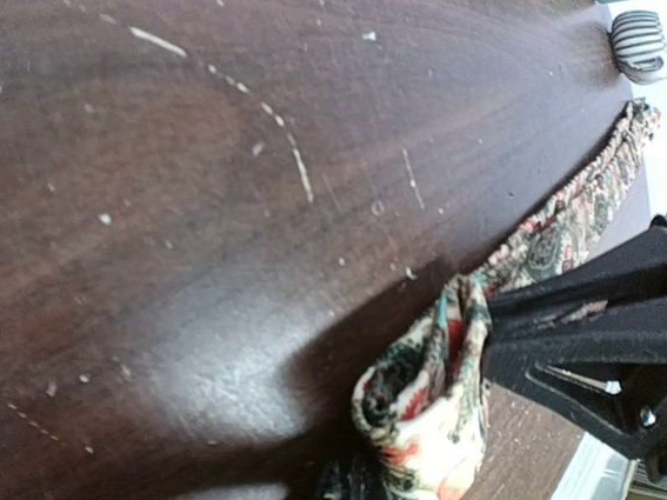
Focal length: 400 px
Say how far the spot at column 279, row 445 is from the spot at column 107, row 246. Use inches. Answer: 2.2 in
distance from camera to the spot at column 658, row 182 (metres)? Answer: 0.506 m
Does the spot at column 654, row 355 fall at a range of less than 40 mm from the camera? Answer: no
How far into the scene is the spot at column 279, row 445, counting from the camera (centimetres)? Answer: 8.3 cm
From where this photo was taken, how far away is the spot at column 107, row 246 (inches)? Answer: 2.4 in
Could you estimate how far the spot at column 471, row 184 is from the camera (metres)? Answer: 0.132 m
